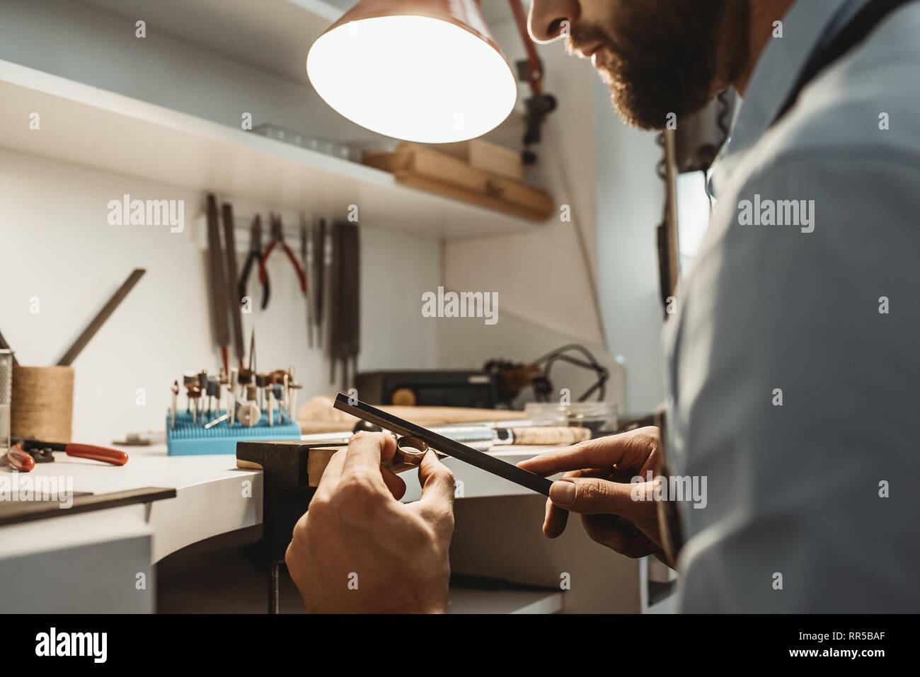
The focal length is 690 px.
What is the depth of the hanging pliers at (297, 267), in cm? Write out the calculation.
Edges: (275, 214), (263, 309)
True size across the line of sight ≈ 23.2 cm
Apparent size = √((275 - 263)² + (309 - 214)²) = 96 px
Distance = focal length · true size / apparent size = 690 · 23.2 / 96 = 166.8 cm
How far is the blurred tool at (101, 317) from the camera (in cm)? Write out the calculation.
Edges: (141, 268), (61, 366)
True size across the line of sight ≈ 24.2 cm
Apparent size = √((141 - 61)² + (366 - 268)²) = 127 px
Distance = focal length · true size / apparent size = 690 · 24.2 / 127 = 131.5 cm
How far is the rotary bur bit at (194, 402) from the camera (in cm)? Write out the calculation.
Edges: (190, 378), (197, 425)
True size across the line of sight ≈ 7.1 cm
Apparent size = √((197 - 190)² + (425 - 378)²) = 48 px
Distance = focal length · true size / apparent size = 690 · 7.1 / 48 = 102.1 cm
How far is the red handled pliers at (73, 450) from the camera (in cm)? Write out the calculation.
Edges: (6, 460), (126, 453)
True size across the line of sight ≈ 15.2 cm
Apparent size = √((126 - 6)² + (460 - 453)²) = 120 px
Distance = focal length · true size / apparent size = 690 · 15.2 / 120 = 87.4 cm
